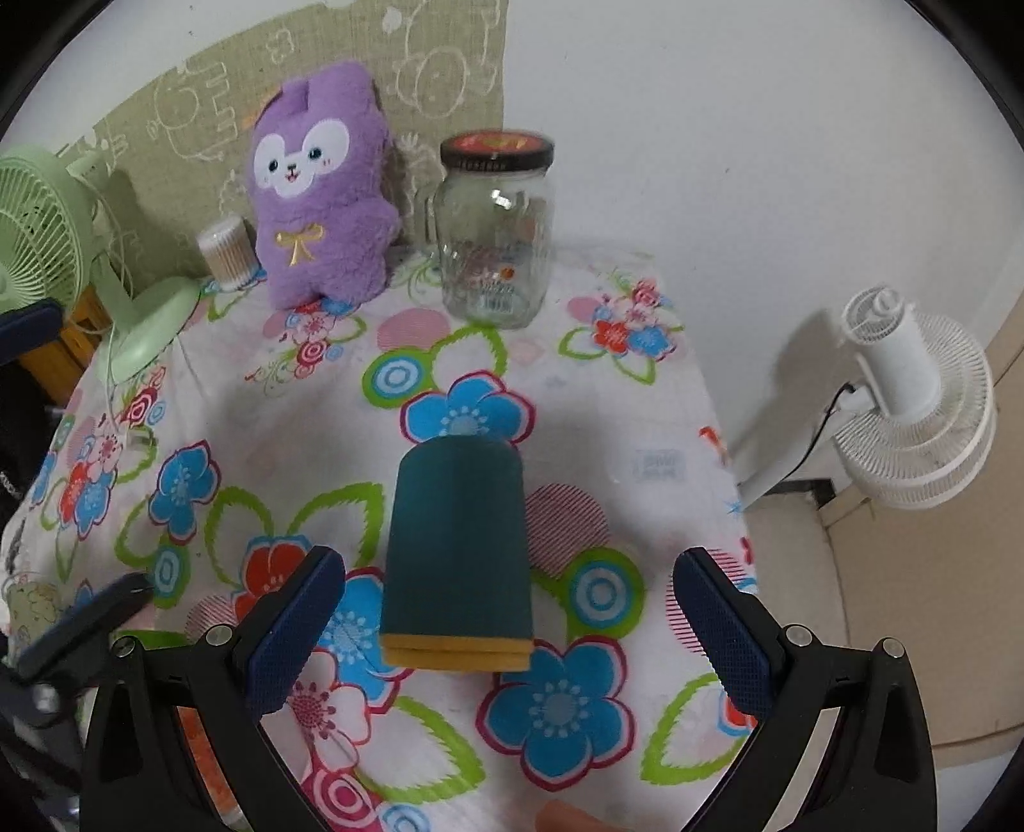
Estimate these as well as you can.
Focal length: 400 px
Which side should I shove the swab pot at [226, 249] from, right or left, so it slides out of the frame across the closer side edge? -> right
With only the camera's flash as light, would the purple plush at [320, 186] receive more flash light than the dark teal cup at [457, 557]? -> no
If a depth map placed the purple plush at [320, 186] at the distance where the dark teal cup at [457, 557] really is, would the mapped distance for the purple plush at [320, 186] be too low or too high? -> too low
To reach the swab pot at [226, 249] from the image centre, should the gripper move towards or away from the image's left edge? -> towards
